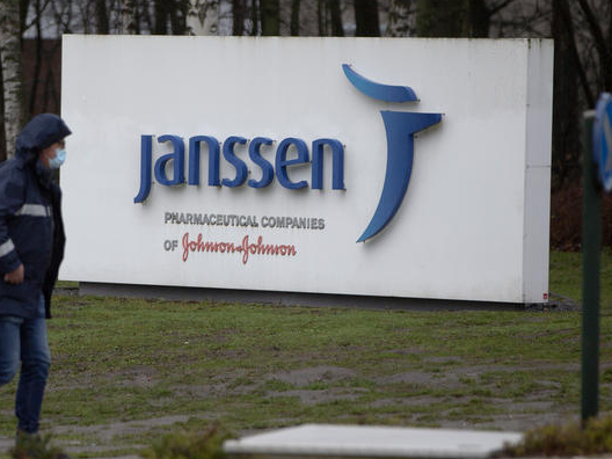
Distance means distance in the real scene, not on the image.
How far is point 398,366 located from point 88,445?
21.7ft

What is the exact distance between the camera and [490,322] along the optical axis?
29436 millimetres

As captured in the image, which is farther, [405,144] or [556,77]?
[556,77]

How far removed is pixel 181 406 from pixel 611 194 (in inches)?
1287

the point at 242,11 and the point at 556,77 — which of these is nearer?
the point at 242,11

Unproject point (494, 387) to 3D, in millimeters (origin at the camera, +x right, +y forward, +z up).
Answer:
(1404, 20570, -1179)

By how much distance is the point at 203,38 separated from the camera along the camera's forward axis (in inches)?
1374

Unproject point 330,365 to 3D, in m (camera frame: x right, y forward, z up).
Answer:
(0.21, 23.48, -1.16)

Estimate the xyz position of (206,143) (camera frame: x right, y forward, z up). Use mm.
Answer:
(-1234, 34341, 1075)

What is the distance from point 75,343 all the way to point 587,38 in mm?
45459

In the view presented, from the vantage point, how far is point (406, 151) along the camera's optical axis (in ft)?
107

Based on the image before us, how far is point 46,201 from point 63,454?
2.52m

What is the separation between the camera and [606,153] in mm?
11655

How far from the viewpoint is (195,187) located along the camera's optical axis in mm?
34461

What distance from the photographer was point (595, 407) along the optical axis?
12.0 m

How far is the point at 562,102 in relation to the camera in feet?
224

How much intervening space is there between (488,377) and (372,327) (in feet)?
24.4

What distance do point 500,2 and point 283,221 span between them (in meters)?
38.0

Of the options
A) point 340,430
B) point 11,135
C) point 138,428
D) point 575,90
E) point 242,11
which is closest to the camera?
point 340,430

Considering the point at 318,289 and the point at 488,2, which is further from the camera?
the point at 488,2

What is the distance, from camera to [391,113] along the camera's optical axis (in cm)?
3274

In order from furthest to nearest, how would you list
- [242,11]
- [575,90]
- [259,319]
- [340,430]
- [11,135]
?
1. [575,90]
2. [242,11]
3. [11,135]
4. [259,319]
5. [340,430]

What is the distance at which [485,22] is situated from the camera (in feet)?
222
